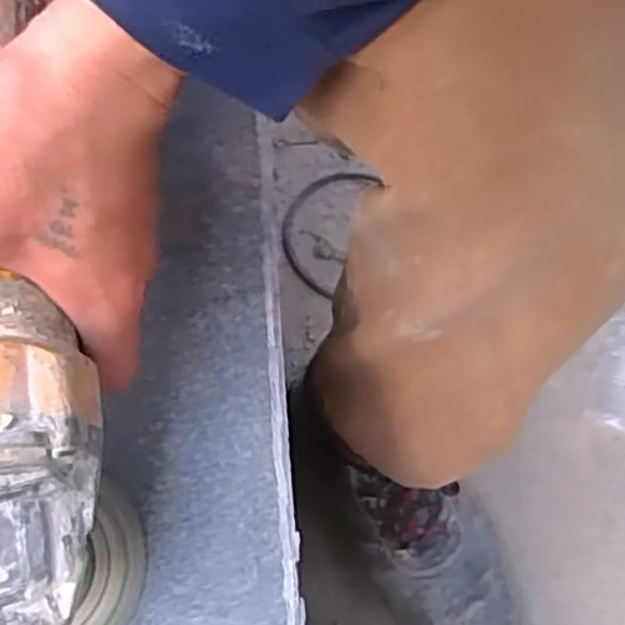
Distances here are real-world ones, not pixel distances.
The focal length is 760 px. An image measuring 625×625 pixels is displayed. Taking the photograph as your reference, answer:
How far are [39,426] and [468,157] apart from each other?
16.3 cm

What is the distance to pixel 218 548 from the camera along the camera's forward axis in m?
0.307

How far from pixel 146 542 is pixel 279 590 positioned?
0.190ft

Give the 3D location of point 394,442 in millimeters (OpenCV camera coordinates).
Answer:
(48, 77, 437)

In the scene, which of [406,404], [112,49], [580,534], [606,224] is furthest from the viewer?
[580,534]

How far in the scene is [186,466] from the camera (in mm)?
322

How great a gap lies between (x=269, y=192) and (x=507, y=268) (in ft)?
0.447

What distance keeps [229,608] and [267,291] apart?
141mm

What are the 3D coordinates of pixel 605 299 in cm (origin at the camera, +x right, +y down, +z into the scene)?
(11.7, -0.5, 30.0)

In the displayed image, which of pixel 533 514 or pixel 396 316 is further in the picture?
pixel 533 514

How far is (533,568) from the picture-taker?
66.2 cm

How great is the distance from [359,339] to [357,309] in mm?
19

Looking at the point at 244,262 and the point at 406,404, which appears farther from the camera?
the point at 406,404

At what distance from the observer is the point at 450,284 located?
320 millimetres

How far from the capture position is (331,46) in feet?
0.844

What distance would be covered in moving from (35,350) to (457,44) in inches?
6.51

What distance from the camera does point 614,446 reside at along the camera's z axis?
694mm

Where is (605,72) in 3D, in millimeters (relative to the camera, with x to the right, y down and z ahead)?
(95, -76, 251)

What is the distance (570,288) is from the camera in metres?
0.289

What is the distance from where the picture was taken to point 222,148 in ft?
1.266

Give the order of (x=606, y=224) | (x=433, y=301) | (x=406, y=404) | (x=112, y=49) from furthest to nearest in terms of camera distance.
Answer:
(x=406, y=404)
(x=433, y=301)
(x=606, y=224)
(x=112, y=49)

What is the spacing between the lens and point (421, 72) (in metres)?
0.261

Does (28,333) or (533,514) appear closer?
(28,333)
